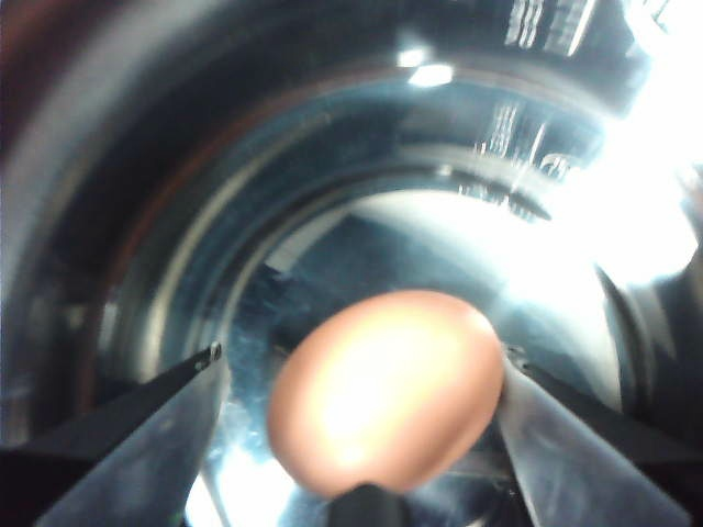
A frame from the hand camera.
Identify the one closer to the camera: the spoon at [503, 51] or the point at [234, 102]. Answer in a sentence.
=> I can't answer that: there isn't a spoon in the photo.
